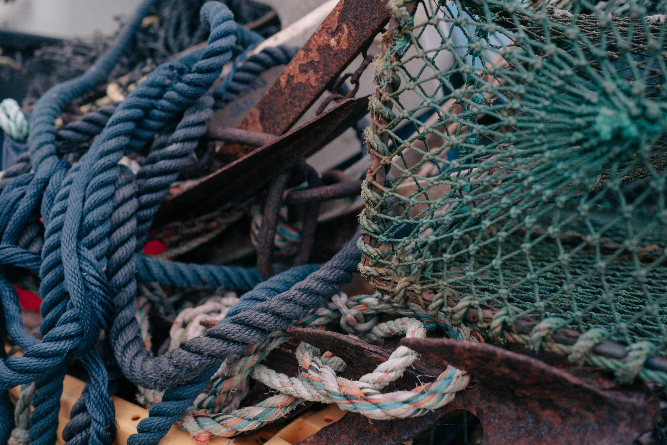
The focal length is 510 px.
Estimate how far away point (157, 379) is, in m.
0.466
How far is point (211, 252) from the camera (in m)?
0.713
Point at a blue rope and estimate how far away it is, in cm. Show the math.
Location: (195, 273)
Edge pixels: (136, 268), (261, 280)
Size in pixels = √((261 − 136)² + (280 − 268)²) = 126 px
Actual size ≈ 14.6 cm
Distance from the camera = focal length × actual size ÷ size in pixels = 510 × 14.6 ÷ 126 = 59.1 cm
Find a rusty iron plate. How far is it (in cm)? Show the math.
Location: (257, 165)
Edge pixels: (155, 219), (353, 109)
Size in pixels = √((353 − 155)² + (219 − 109)²) = 227 px
Actual size ≈ 25.5 cm
Distance from the camera = focal length × actual size ÷ size in pixels = 510 × 25.5 ÷ 227 = 57.3 cm
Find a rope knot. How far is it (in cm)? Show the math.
Location: (351, 315)
Edge pixels: (331, 297), (367, 330)
Size in pixels = √((367 − 331)² + (330 − 297)²) = 49 px
Actual size ≈ 4.7 cm
Distance from the camera = focal length × actual size ÷ size in pixels = 510 × 4.7 ÷ 49 = 48.9 cm
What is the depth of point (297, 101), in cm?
57.8
